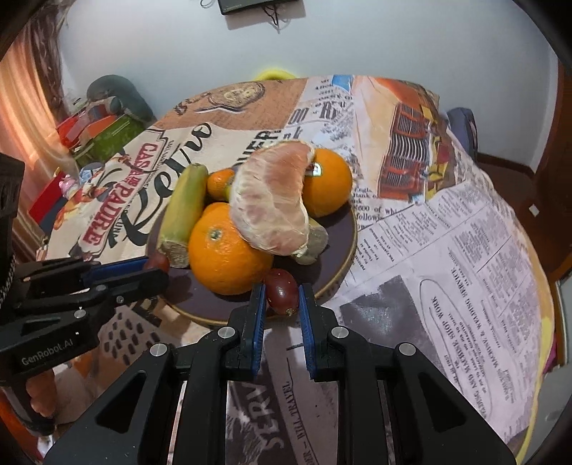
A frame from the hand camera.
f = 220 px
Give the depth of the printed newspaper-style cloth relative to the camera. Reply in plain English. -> Roughly 13.9 centimetres from the viewpoint.
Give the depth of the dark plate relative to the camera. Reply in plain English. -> Roughly 15.4 centimetres from the viewpoint.
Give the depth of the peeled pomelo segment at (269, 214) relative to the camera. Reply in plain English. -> Roughly 11.9 centimetres from the viewpoint.
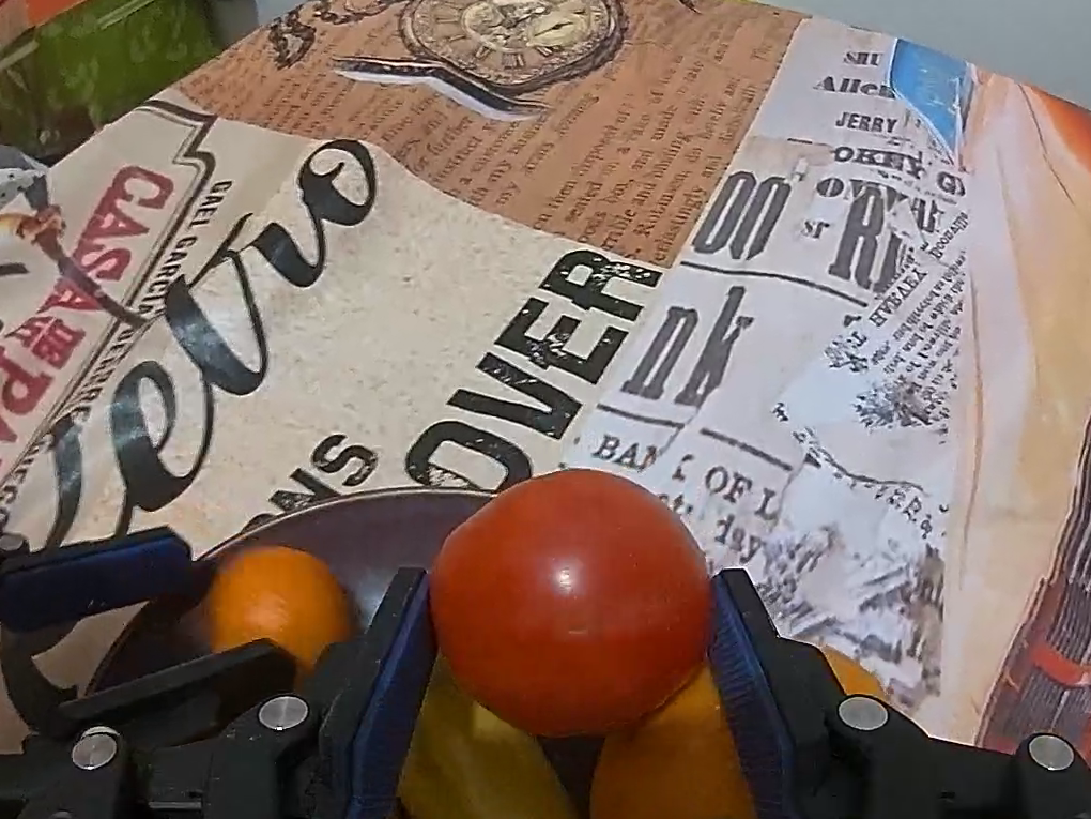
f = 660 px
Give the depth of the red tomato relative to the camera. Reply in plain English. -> Roughly 9.9 centimetres from the viewpoint.
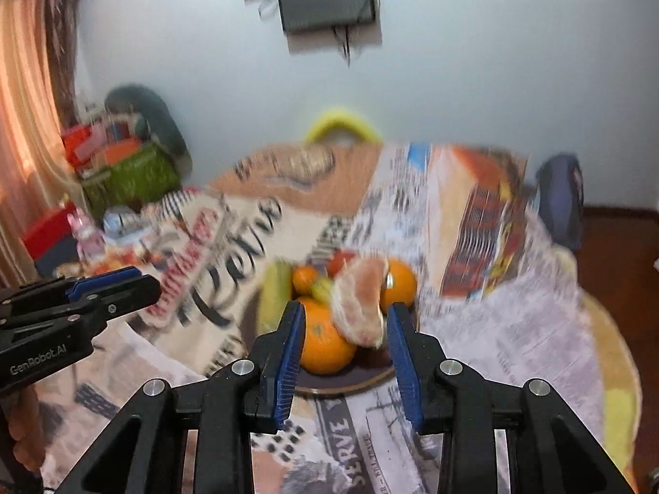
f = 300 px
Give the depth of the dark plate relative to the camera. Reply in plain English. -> Roughly 27.0 centimetres from the viewpoint.
